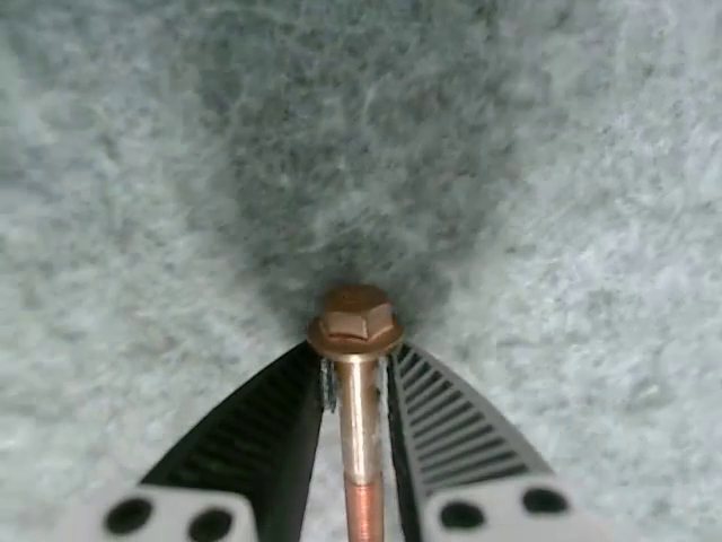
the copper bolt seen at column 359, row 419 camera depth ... 11.4 cm
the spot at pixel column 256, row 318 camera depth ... 11.8 cm
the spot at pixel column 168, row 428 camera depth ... 12.6 cm
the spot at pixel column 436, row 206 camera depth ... 11.4 cm
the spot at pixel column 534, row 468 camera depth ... 8.0 cm
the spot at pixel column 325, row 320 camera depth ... 10.9 cm
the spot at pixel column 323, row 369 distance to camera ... 11.6 cm
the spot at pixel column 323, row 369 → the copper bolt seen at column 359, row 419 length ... 1.4 cm
